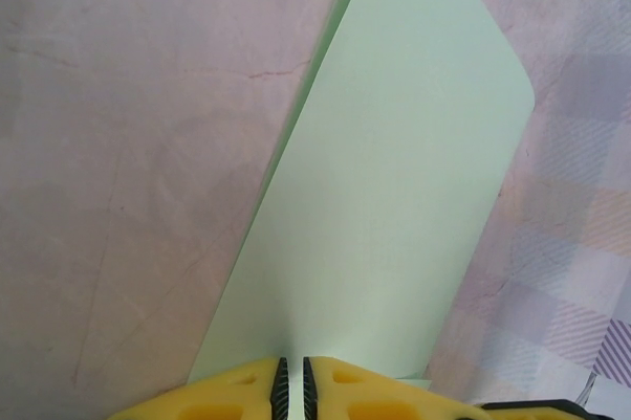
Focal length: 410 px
1. In this picture, the paper near 362,240 is left of the gripper or right?
Right.
2. How far above or below the gripper's pointing line does the paper near 362,240 sit in the in-hand camera? Say it as you would aloud.
Up twenty-four millimetres.
3. How far ahead along the tool axis is the paper near 362,240 from the TCP? Say it as you would aloud.
Twenty millimetres.
